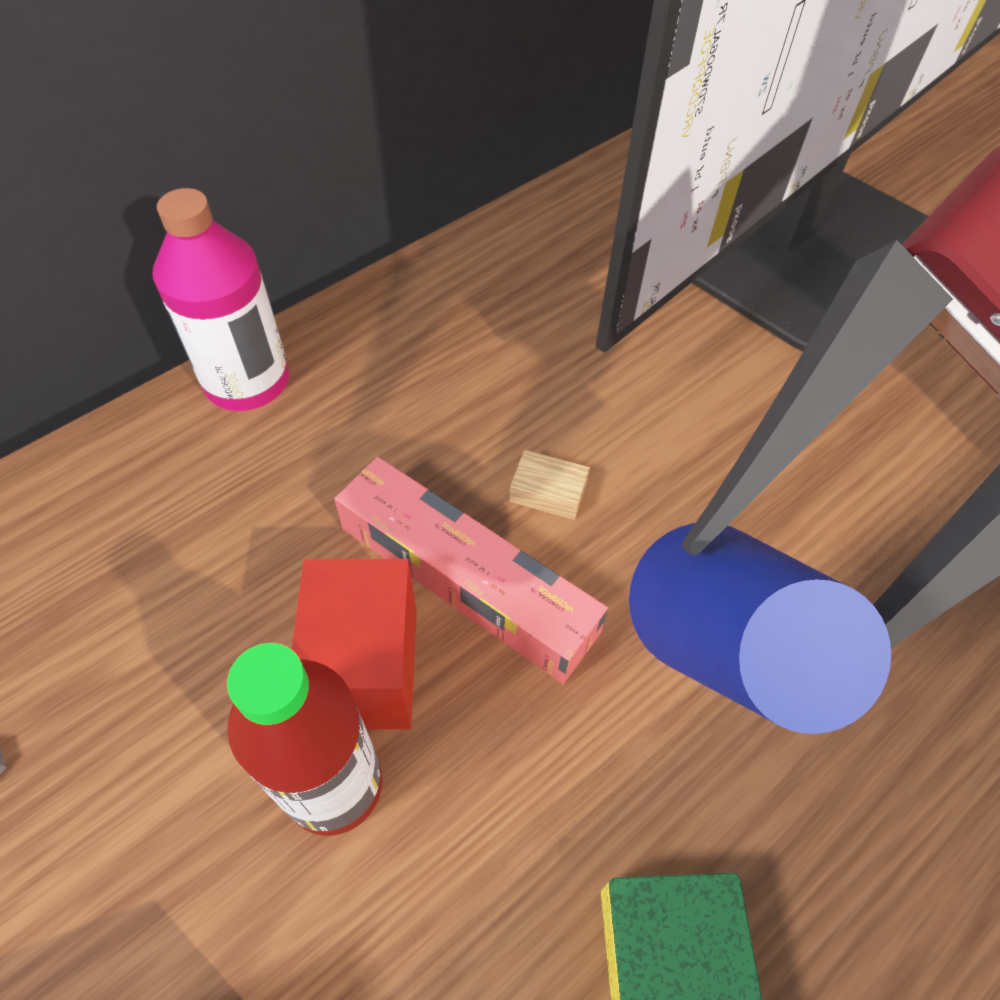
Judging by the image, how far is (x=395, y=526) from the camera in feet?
1.720

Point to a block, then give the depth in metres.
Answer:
(549, 484), 0.569 metres

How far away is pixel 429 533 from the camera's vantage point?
522mm

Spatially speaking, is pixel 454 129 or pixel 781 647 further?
pixel 454 129

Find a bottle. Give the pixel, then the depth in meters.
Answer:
(218,305), 0.535 meters

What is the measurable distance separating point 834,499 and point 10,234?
0.605 meters

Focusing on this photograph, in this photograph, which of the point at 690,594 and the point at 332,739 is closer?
the point at 690,594

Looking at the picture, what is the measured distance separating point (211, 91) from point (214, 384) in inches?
8.15

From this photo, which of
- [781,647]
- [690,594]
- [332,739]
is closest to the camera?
[781,647]

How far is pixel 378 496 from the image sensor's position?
53.6 cm

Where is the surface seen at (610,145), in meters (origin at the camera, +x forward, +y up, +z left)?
(0.811, 0.352, -0.110)

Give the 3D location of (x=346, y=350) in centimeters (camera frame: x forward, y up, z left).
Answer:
(65.9, 12.1, 12.4)

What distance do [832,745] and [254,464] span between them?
0.433 meters

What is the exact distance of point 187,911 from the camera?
44.1 centimetres

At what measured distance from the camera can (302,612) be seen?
1.498ft

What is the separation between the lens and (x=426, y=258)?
71.9 centimetres

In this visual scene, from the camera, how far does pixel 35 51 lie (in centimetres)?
49.3

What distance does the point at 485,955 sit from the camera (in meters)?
0.433

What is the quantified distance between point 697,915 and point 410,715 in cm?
19.0
